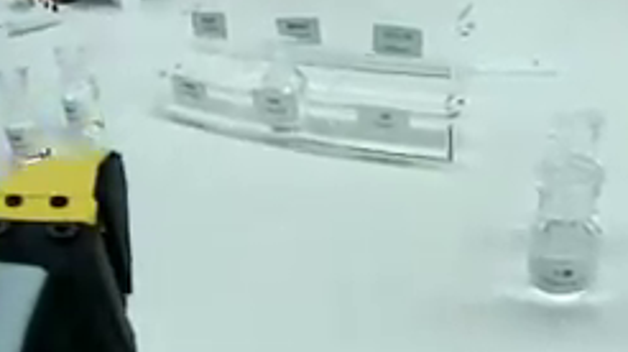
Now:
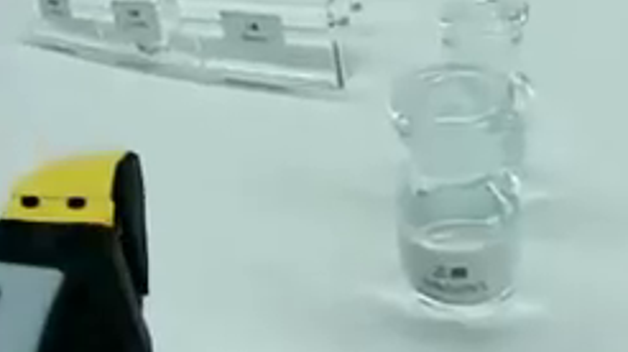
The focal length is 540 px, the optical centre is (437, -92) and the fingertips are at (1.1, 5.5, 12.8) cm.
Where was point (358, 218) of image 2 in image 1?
[470, 252]
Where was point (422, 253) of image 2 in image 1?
[543, 261]
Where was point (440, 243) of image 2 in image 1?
[556, 254]
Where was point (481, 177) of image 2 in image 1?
[580, 218]
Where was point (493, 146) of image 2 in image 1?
[585, 203]
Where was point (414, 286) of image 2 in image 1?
[532, 283]
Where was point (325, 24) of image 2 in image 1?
[443, 116]
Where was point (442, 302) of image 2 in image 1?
[552, 294]
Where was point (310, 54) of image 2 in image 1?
[428, 137]
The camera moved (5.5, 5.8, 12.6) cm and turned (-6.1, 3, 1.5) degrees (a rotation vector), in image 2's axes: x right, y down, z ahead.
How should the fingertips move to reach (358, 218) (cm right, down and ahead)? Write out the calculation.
In image 1: (470, 252)
Lens distortion: too large to triangulate
Depth: about 21.2 cm
Right of the camera: about -3.5 cm
Down from the camera: about 13.9 cm
From the fingertips = (right, down, depth) - fingertips = (-3.5, 13.9, 21.2) - (1.1, 5.5, 12.8) = (-4.6, 8.4, 8.4) cm
Is that point where the fingertips would close? no
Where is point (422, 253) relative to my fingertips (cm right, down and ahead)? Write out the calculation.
In image 1: (543, 261)
Lens distortion: too large to triangulate
Depth: about 14.7 cm
Right of the camera: about -0.5 cm
Down from the camera: about 11.1 cm
From the fingertips = (right, down, depth) - fingertips = (-0.5, 11.1, 14.7) - (1.1, 5.5, 12.8) = (-1.6, 5.6, 1.9) cm
Is that point where the fingertips would close? no
